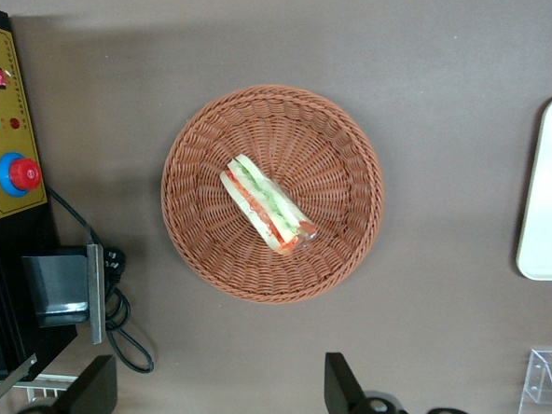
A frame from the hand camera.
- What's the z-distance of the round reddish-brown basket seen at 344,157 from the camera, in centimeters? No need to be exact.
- 49 centimeters.
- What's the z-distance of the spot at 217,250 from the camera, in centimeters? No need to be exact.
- 53 centimeters.
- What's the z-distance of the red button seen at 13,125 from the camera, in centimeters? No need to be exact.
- 47 centimeters.
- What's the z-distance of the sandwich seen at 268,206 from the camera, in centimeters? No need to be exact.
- 43 centimeters.
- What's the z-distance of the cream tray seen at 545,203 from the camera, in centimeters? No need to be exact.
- 51 centimeters.
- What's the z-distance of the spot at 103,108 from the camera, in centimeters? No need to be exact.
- 51 centimeters.
